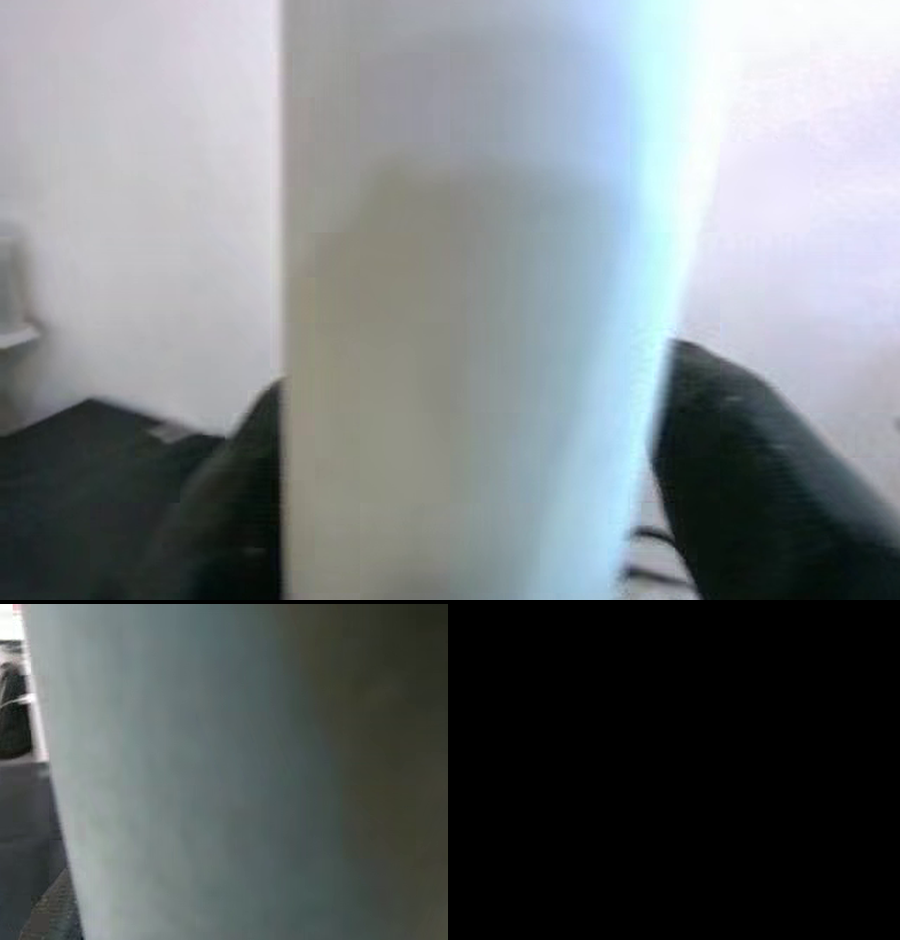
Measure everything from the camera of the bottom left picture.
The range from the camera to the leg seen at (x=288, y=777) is 0.044 metres.
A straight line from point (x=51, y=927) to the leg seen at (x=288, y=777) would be 0.040 metres long.
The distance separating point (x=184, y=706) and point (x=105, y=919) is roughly 0.031 metres.
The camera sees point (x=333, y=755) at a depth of 0.044 metres.
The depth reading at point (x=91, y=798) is 0.051 metres.
